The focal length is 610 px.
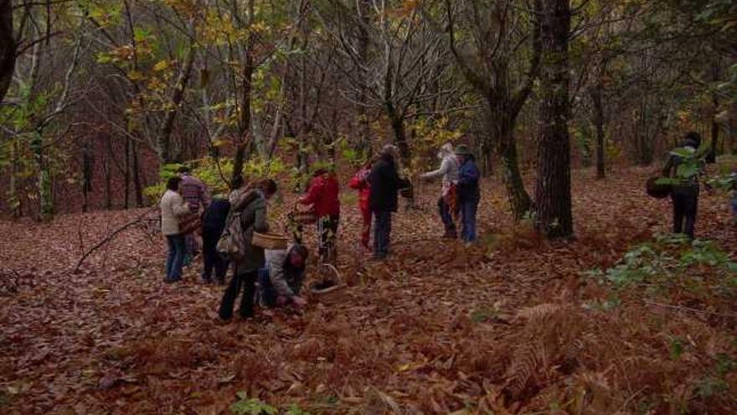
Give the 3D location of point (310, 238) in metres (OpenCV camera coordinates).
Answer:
(-1.33, 0.71, 13.88)

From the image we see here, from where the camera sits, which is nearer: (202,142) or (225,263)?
(225,263)

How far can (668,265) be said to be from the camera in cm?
477

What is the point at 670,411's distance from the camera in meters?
4.13

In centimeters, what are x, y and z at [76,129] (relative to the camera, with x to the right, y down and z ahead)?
(-1579, -421, 3288)

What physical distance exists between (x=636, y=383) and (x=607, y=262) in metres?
3.95

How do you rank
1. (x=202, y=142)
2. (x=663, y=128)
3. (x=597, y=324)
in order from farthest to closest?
(x=202, y=142)
(x=663, y=128)
(x=597, y=324)

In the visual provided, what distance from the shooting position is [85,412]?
4.91 metres

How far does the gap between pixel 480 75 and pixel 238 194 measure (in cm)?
556

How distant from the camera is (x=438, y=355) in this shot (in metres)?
5.52

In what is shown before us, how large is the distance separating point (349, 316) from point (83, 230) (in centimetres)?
1689

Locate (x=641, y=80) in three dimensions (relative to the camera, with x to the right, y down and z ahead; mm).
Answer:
(3462, -1601, 7695)

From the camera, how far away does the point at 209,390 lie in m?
5.28

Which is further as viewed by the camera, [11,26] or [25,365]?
[25,365]

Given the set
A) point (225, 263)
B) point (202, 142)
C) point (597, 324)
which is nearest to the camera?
point (597, 324)

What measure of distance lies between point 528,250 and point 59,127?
29.0 metres

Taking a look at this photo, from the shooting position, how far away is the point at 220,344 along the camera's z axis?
255 inches

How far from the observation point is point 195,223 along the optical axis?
33.4 feet

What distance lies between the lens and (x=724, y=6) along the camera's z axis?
4.82 meters

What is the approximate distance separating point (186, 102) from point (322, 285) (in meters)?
6.58

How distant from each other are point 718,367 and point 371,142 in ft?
49.8

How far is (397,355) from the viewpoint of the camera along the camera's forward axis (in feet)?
18.5

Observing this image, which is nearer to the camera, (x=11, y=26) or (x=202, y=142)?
(x=11, y=26)
